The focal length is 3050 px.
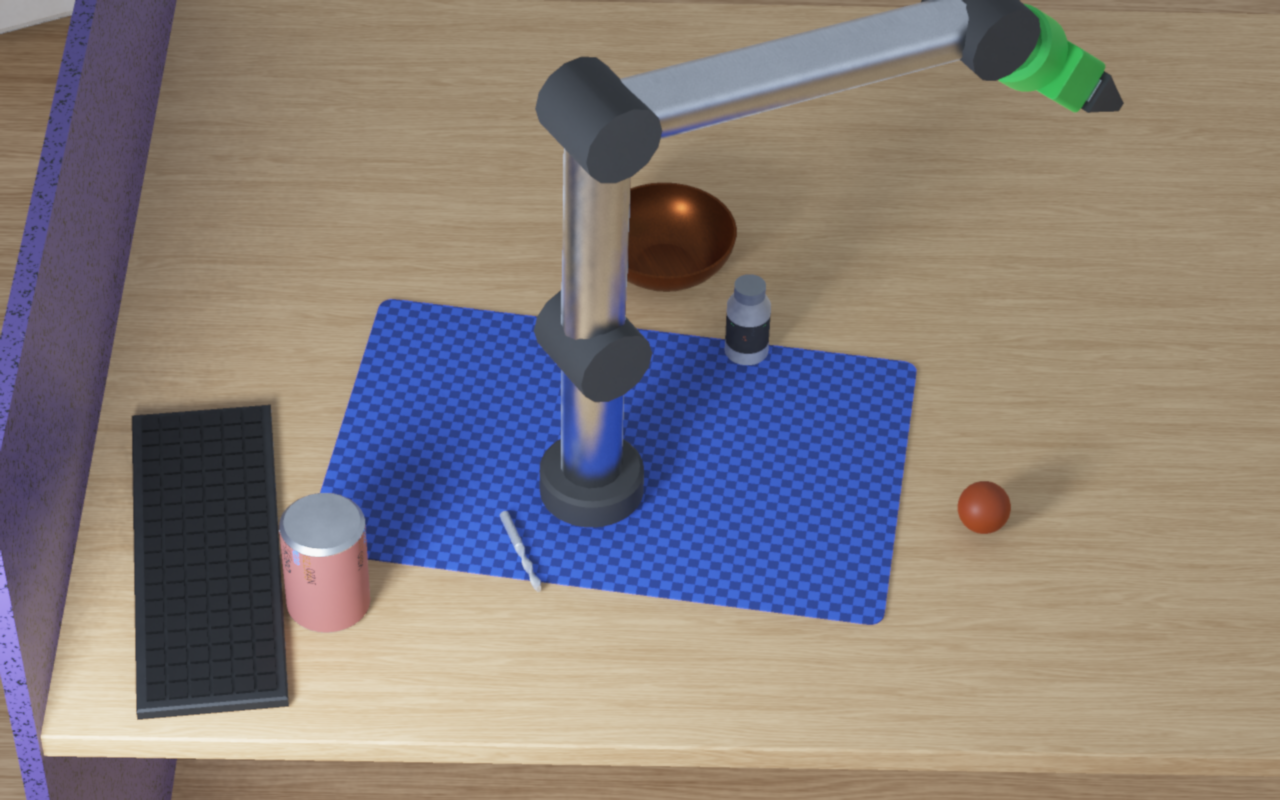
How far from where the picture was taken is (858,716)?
8.660 ft

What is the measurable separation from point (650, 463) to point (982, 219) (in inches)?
19.08

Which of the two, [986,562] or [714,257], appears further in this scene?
[714,257]

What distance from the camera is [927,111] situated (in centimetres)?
321.1

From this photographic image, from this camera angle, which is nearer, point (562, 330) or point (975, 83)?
point (562, 330)

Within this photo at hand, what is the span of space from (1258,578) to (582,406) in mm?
632

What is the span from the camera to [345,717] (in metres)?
2.629

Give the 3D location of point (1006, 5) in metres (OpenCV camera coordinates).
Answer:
(0.314, -0.338, 2.615)

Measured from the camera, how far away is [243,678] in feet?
8.647

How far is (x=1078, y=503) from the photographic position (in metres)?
2.820

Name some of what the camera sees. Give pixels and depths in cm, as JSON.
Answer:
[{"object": "keyboard", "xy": [207, 564], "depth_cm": 273.1}, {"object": "bottle", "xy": [748, 321], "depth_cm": 289.5}]

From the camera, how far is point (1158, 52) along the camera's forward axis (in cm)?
328.7

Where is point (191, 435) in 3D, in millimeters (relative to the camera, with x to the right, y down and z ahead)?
(-417, 33, 2838)

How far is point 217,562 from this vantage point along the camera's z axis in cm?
273.1

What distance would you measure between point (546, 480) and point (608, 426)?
9.5 cm

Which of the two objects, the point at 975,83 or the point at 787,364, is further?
the point at 975,83

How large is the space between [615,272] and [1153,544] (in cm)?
57.9

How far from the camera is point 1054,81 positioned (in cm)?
273.3
